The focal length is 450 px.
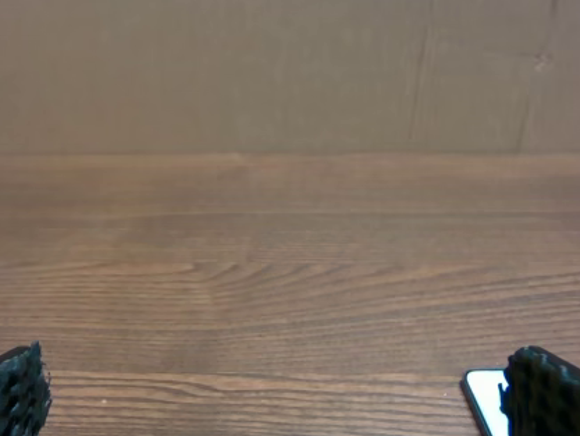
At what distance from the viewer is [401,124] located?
0.606 meters

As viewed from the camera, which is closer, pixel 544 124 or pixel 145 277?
pixel 145 277

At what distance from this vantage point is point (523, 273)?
0.393 m

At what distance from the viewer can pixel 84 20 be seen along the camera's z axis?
533 mm

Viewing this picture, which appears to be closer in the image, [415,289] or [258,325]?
[258,325]

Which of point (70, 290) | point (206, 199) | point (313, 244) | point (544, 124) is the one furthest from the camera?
point (544, 124)

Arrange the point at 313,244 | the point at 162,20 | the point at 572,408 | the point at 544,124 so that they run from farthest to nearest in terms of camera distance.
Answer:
the point at 544,124 > the point at 162,20 > the point at 313,244 > the point at 572,408

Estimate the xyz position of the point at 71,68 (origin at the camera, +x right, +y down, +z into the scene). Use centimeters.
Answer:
(-28.1, -19.1, 56.0)

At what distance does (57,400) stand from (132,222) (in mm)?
216

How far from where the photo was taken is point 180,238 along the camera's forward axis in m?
0.433

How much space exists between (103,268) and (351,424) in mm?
247

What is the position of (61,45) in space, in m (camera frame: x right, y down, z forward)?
(-0.287, -0.217, 0.546)

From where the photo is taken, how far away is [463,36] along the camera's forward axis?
21.85 inches

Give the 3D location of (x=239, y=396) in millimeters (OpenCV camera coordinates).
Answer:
(-32, 111, 280)

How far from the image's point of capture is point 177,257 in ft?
1.331

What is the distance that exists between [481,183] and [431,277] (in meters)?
0.209

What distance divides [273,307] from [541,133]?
471 mm

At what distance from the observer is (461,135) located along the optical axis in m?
0.614

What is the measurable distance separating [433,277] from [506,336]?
7.4 centimetres

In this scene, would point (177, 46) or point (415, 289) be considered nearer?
point (415, 289)

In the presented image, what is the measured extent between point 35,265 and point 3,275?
0.087 ft

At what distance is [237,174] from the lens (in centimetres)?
55.6

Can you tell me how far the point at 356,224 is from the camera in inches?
18.02
